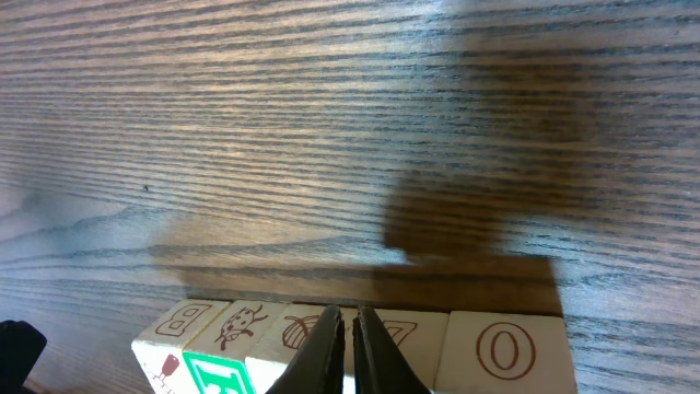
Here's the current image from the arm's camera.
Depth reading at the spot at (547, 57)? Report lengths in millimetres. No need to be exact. 76mm
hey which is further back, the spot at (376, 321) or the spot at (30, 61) the spot at (30, 61)
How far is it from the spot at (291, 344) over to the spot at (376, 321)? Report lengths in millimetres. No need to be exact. 44mm
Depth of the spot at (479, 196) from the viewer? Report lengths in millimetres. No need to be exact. 93mm
